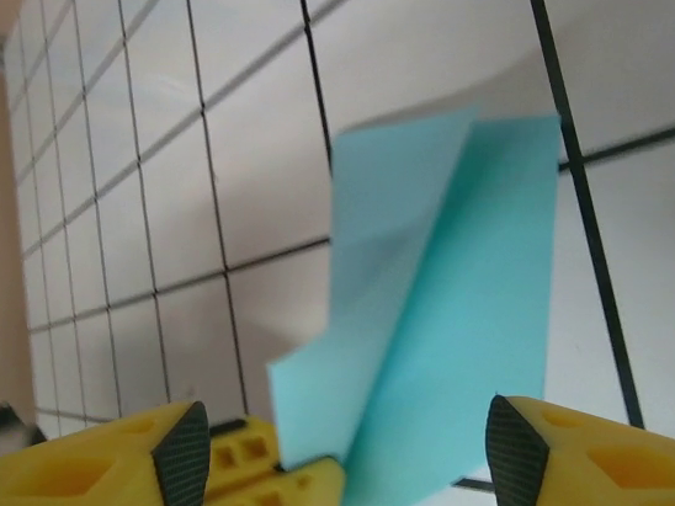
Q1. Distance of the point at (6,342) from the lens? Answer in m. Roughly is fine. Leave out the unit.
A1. 0.65

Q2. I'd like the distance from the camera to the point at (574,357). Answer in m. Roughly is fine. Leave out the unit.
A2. 0.15

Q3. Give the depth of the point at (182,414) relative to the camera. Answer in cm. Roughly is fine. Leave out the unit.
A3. 8

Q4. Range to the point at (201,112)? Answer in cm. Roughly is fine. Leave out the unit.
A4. 30

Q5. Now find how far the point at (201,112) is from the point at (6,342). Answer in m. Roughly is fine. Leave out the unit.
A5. 0.55

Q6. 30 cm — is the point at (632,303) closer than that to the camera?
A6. Yes

